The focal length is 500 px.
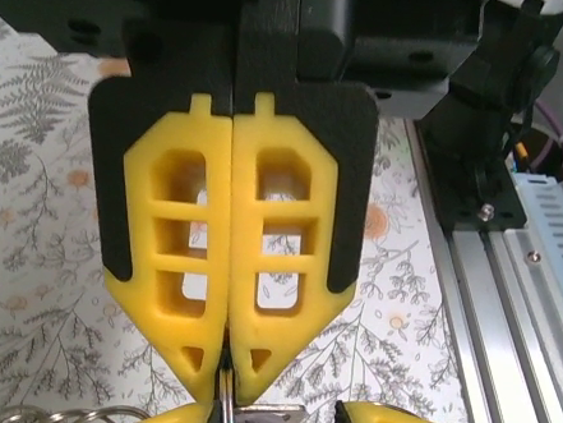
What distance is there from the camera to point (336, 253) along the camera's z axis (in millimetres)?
95

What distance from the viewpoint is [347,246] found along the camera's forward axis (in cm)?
9.5

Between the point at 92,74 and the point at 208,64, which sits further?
the point at 92,74

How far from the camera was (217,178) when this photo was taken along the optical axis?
9.1 cm

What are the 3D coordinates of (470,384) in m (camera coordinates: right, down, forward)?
(0.123, 0.112, 0.318)

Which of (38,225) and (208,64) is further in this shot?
(38,225)

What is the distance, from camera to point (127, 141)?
0.091 metres

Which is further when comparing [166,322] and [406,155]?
[406,155]

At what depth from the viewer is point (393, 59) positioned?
12.0 centimetres

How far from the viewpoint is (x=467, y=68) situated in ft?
1.252

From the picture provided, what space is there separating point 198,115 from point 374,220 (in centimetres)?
33.6

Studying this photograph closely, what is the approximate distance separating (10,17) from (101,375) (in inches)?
10.38

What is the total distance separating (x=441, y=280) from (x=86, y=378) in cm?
26.0

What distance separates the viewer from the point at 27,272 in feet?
1.193

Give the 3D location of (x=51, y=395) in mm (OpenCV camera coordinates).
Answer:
(-144, 115, 301)

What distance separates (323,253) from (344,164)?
0.017m

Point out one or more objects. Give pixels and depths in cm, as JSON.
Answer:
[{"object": "rail", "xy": [549, 318], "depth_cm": 35.4}]

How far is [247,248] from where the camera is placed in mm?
95
